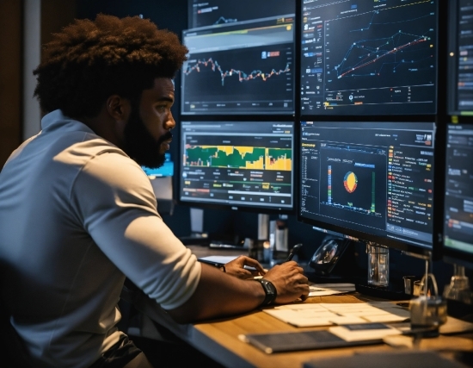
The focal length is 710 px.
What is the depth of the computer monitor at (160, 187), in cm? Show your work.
Endpoints: (167, 153), (171, 215)
Real size ~ 29.3 cm
Size in the image = sqrt((171 - 167)**2 + (215 - 153)**2) = 62 px
Distance = focal length * real size / size in the image = 710 * 29.3 / 62 = 335.5 cm
